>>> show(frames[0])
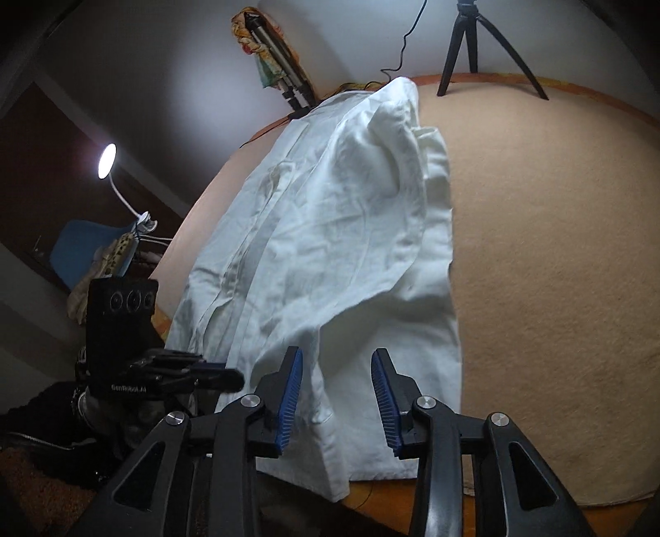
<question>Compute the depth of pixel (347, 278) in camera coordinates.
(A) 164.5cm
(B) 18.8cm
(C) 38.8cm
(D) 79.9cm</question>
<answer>(B) 18.8cm</answer>
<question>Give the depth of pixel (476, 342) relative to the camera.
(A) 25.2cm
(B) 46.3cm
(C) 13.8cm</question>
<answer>(C) 13.8cm</answer>
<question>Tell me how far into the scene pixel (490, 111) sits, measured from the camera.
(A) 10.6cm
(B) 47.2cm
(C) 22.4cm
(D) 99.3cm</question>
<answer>(C) 22.4cm</answer>
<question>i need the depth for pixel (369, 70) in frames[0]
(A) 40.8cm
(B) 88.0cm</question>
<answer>(A) 40.8cm</answer>
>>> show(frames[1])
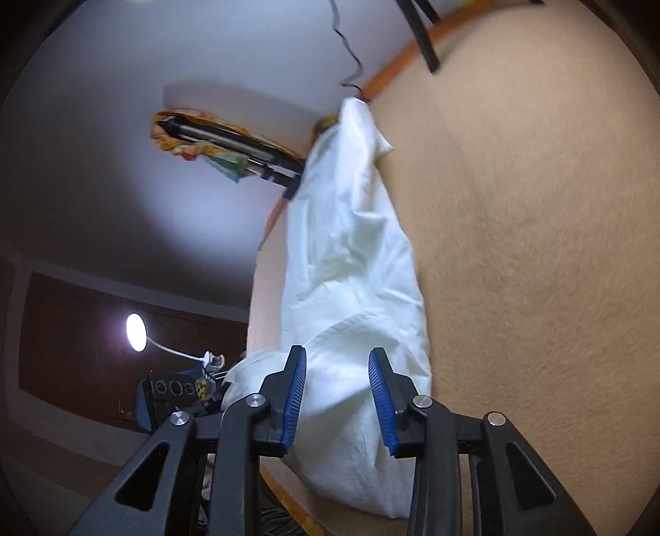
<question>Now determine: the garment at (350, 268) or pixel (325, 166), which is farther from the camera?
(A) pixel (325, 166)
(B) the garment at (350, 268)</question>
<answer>(A) pixel (325, 166)</answer>
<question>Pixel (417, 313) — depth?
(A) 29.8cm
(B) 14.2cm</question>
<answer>(B) 14.2cm</answer>
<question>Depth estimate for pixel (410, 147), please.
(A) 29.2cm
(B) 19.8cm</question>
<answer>(B) 19.8cm</answer>
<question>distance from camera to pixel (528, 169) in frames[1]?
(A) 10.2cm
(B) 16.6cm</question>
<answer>(A) 10.2cm</answer>
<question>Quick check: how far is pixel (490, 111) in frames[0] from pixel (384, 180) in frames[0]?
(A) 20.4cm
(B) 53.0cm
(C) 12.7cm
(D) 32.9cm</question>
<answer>(A) 20.4cm</answer>
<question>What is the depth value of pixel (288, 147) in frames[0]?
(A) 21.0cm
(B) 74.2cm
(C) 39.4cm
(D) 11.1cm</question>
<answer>(C) 39.4cm</answer>
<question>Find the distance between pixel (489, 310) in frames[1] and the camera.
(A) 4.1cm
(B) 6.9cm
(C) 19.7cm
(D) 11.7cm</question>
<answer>(D) 11.7cm</answer>
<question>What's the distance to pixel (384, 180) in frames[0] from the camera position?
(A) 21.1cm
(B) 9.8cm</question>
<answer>(A) 21.1cm</answer>
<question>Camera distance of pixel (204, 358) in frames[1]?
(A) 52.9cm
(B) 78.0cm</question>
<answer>(B) 78.0cm</answer>
